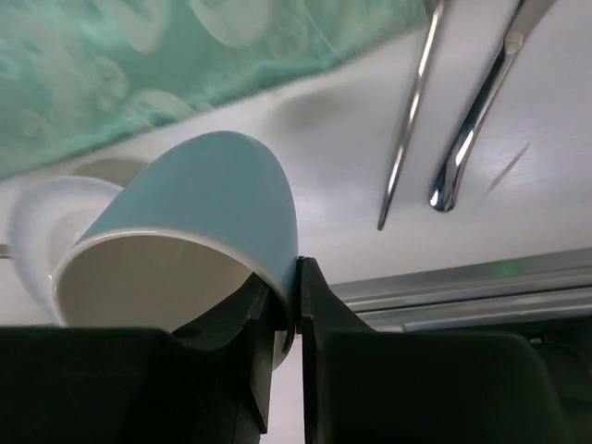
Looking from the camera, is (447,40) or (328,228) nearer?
(447,40)

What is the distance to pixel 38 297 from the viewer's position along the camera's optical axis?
0.349 m

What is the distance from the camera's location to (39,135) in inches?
11.58

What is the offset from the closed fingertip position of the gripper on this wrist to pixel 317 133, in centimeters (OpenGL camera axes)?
(1.5, 8.0, -11.0)

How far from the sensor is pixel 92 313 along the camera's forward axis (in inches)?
5.09

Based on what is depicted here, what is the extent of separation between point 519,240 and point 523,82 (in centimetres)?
11.4

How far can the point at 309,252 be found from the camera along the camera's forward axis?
0.309 meters

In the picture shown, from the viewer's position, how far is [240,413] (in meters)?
0.070

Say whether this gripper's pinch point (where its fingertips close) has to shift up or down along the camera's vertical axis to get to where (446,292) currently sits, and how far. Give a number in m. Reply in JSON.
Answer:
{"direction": "down", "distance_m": 0.042}

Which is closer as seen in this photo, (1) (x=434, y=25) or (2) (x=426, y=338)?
(2) (x=426, y=338)

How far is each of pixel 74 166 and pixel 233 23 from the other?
0.191 m

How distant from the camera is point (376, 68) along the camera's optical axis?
0.760 feet

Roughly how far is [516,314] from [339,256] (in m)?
0.154

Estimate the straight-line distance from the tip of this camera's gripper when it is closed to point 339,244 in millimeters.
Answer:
154

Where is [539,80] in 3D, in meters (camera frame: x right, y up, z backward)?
(0.142, 0.084, -0.217)

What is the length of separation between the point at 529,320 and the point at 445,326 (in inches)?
2.61

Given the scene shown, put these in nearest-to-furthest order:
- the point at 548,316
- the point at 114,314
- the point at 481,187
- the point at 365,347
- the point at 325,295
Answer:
the point at 365,347, the point at 325,295, the point at 114,314, the point at 481,187, the point at 548,316

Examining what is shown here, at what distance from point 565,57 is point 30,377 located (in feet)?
0.896

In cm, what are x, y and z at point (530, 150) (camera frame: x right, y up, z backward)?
(14.9, 4.5, -23.7)

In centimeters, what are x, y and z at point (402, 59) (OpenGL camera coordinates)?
(6.2, 10.0, -22.6)

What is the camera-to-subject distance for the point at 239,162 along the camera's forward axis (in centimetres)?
14.3

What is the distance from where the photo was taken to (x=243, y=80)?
0.792 feet

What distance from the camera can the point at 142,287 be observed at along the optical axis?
0.147 metres

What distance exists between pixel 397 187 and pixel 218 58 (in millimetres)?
152

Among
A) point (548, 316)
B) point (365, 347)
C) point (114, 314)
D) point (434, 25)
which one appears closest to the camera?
point (365, 347)

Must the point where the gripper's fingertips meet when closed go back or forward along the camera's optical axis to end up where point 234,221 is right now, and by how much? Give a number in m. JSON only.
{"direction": "back", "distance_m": 0.037}

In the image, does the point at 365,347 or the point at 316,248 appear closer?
the point at 365,347
